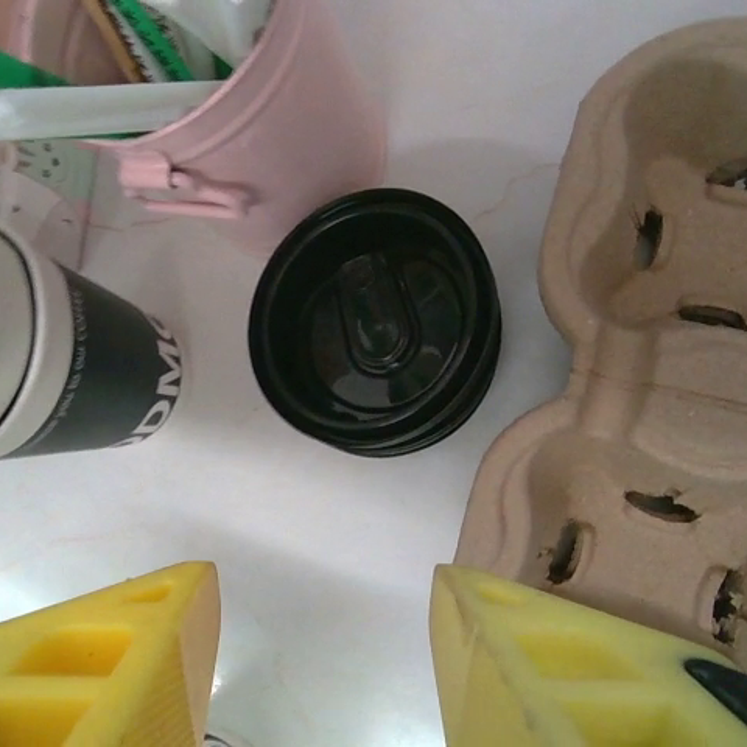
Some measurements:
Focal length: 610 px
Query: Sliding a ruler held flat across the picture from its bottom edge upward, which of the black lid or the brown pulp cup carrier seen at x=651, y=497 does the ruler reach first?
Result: the brown pulp cup carrier
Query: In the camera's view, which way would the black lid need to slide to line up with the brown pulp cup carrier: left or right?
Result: right
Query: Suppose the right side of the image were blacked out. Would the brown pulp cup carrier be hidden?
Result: yes
